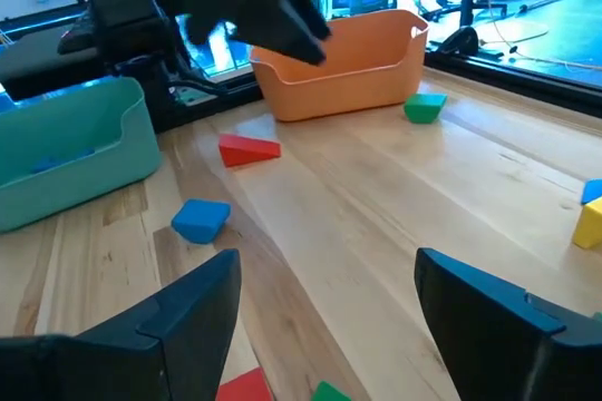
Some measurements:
For the small blue block seen at (203, 215) and the green block seen at (423, 105), the object closer to the fingertips of the gripper is the small blue block.
Looking at the image, the red block seen at (242, 150) is positioned relative to the small blue block seen at (203, 215) in this vertical direction: up.
Horizontal move in the image needed to bring the green block seen at (423, 105) to the red block seen at (242, 150): left.
